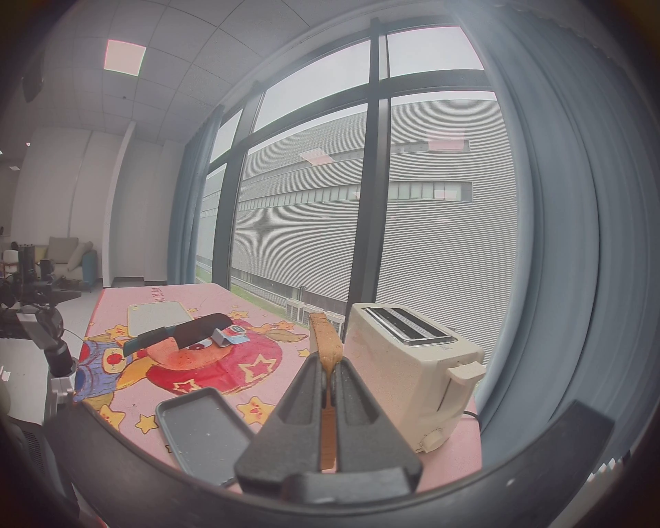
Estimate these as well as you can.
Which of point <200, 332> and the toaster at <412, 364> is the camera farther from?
Point <200, 332>.
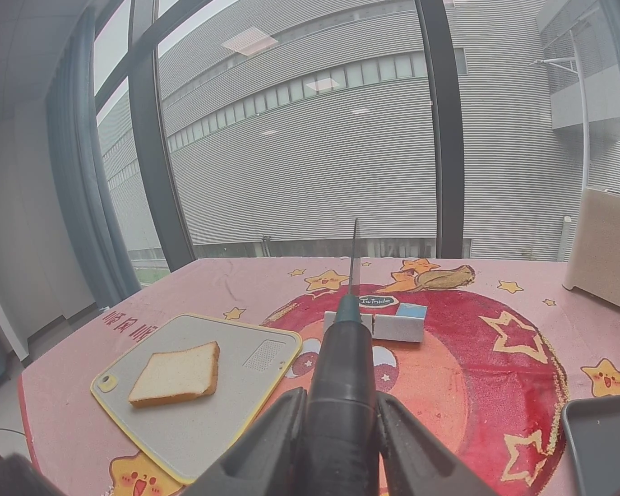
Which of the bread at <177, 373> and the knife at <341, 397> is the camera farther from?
The bread.
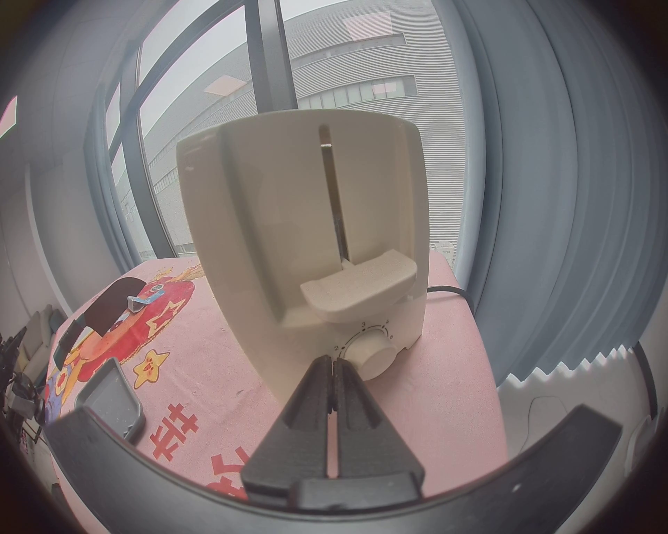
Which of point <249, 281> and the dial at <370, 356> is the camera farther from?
The dial at <370, 356>.
